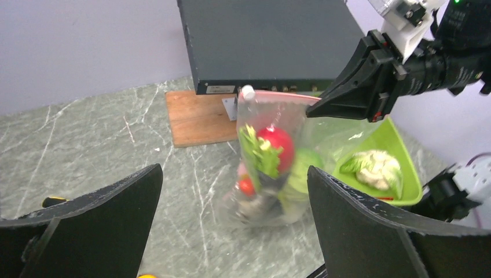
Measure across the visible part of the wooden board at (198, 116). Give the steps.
True size ≈ 16.9 cm
Endpoints: (169, 120), (226, 113)
Size in the image = √((226 − 169)² + (120 − 113)²) = 57 px
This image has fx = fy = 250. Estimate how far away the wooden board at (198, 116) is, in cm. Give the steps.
Distance = focal length × true size ÷ size in the image = 250 × 16.9 ÷ 57 = 74.1 cm
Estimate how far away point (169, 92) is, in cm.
79.0
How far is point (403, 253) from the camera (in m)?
0.06
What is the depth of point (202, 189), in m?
0.59
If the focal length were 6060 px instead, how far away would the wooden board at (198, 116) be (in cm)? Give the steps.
Distance = focal length × true size ÷ size in the image = 6060 × 16.9 ÷ 57 = 1796.7 cm
